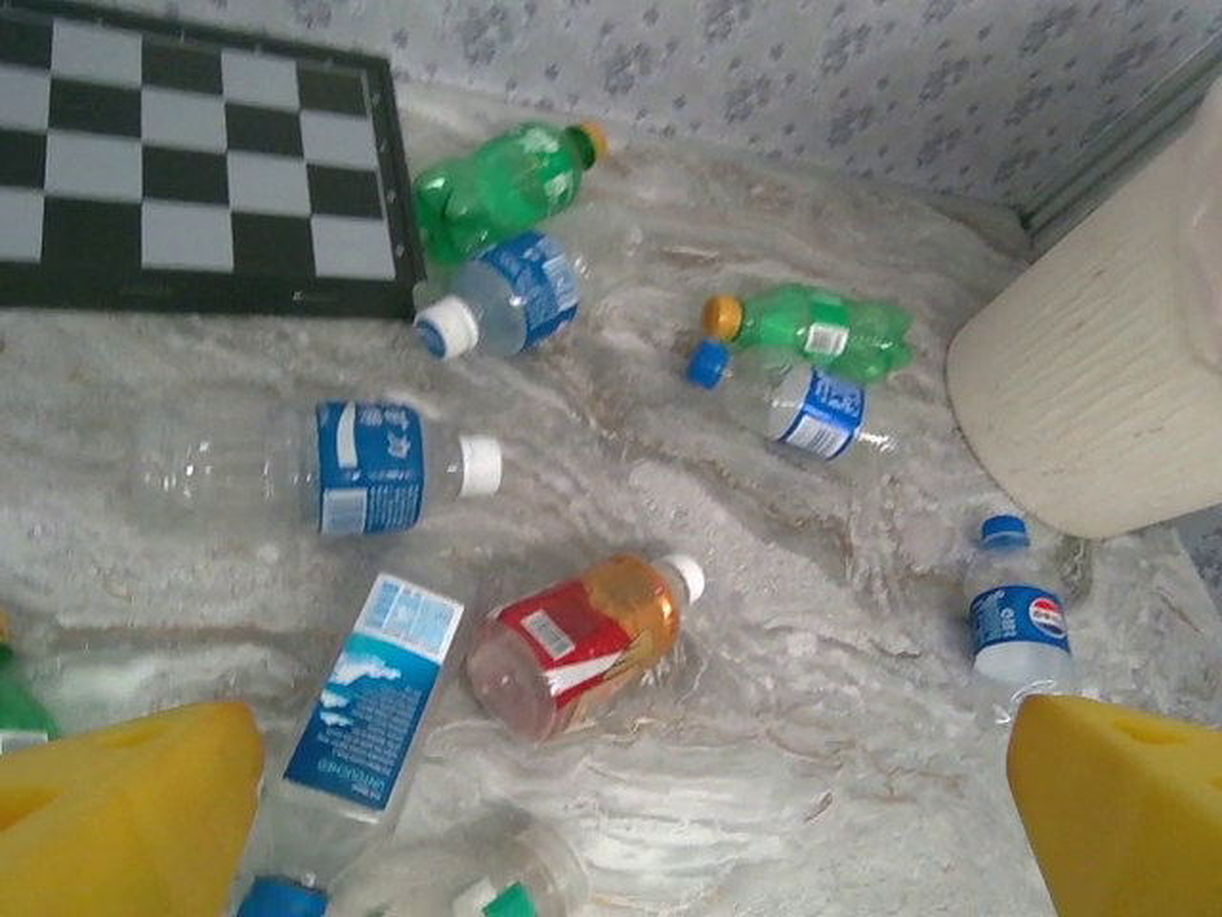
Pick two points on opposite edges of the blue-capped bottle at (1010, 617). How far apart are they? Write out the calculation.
Physical span: about 5.7 cm
Opposite edges: (970, 626), (1061, 607)
Span in pixels = sqrt((1061 - 970)^2 + (626 - 607)^2) = 93 px
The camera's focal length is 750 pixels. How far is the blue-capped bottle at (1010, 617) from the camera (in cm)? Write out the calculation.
Distance from the camera = focal length * physical span / span in pixels = 750 * 5.7 / 93 = 46.0 cm
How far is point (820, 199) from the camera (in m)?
0.683
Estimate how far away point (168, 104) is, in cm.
40.4
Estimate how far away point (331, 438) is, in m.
0.335
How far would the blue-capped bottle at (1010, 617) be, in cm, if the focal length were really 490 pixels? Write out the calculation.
Distance from the camera = focal length * physical span / span in pixels = 490 * 5.7 / 93 = 30.0 cm
